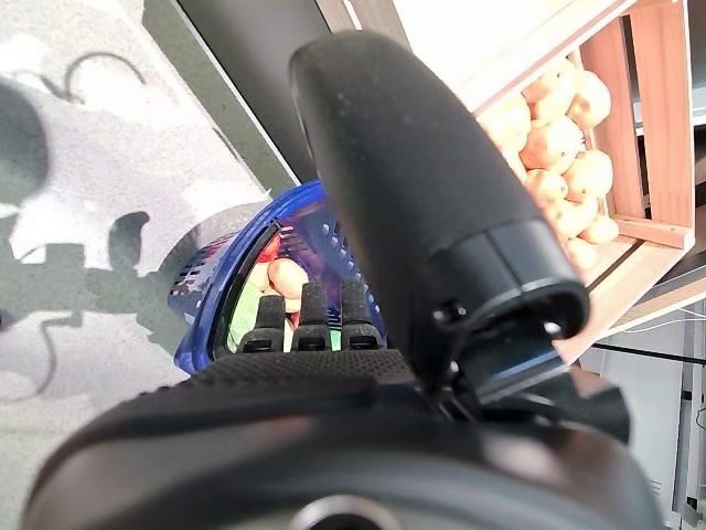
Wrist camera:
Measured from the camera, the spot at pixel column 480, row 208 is 0.06 m away.
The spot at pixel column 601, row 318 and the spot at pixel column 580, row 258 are 0.10 m apart.
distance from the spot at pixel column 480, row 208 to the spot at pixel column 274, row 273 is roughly 0.53 m
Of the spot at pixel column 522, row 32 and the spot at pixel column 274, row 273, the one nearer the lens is the spot at pixel column 522, row 32.
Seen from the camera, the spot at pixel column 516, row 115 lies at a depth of 0.37 m.
